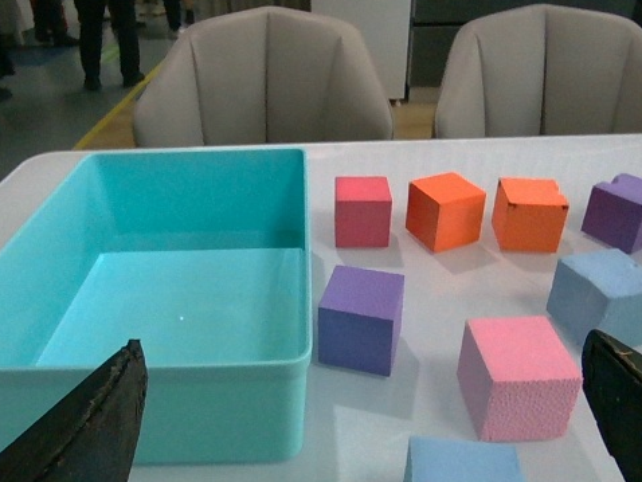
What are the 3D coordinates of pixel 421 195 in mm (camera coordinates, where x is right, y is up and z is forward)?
(107, 49, 579)

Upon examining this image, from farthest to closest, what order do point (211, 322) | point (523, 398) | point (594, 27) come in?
point (594, 27) → point (211, 322) → point (523, 398)

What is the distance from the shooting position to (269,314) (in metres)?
0.500

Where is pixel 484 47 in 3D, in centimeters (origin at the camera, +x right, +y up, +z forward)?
(30.8, 36.5, 100.9)

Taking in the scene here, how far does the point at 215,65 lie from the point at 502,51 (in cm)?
54.9

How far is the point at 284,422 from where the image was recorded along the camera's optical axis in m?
0.339

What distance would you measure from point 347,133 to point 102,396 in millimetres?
939

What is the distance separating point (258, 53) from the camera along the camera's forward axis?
103.5cm

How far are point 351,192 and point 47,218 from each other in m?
0.299

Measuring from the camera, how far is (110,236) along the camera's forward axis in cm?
60.2

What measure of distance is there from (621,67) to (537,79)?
14.5 centimetres

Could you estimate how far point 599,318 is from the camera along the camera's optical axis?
17.08 inches

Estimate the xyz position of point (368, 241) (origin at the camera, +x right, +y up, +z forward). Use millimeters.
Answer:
(52, 0, 589)

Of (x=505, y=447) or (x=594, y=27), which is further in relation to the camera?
(x=594, y=27)

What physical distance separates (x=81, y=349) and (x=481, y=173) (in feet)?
1.850

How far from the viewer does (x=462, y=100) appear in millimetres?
976

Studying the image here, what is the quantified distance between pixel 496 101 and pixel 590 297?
2.222 feet

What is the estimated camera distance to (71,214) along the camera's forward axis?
514 mm

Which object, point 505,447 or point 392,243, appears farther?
point 392,243

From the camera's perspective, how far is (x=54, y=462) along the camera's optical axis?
0.070 meters

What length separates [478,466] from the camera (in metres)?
0.297

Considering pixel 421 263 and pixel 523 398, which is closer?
pixel 523 398

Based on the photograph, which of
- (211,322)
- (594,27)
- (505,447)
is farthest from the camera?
(594,27)
